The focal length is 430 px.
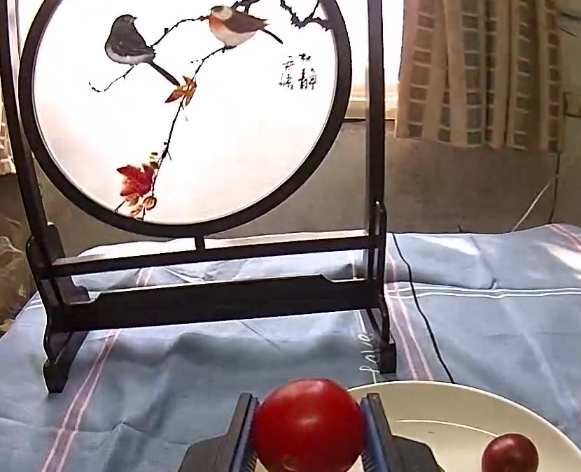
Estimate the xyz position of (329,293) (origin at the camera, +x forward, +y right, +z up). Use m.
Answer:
(0.432, 0.039, -0.058)

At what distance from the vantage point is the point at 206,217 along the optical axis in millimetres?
400

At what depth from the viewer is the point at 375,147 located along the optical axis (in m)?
0.38

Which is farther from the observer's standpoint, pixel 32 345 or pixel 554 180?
pixel 554 180

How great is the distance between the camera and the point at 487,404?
28.7cm

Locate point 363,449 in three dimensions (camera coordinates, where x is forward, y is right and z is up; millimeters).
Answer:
(101, 19, -55)

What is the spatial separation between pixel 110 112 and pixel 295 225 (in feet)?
2.70

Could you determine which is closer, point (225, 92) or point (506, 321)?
point (225, 92)

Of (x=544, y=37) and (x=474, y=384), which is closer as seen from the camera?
(x=474, y=384)

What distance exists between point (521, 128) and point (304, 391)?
0.98 meters

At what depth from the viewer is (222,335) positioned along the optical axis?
447 mm

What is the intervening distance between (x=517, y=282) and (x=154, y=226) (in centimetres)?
45.3

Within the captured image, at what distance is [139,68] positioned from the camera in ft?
1.12

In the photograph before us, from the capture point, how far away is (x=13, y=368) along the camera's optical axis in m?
0.39

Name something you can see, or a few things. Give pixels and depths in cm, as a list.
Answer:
- blue striped tablecloth [174, 401]: 35.2 cm
- white oval plate [454, 408]: 29.4 cm
- dark plum [508, 462]: 22.5 cm
- red tomato [309, 431]: 9.6 cm

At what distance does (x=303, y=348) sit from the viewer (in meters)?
0.43

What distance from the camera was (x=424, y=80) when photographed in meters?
0.90

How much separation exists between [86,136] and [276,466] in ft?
1.15
